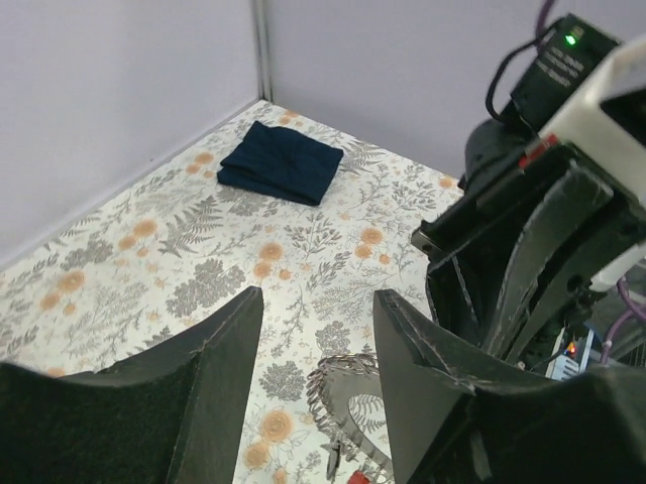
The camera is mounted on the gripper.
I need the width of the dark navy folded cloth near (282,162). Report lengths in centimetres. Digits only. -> 21.4
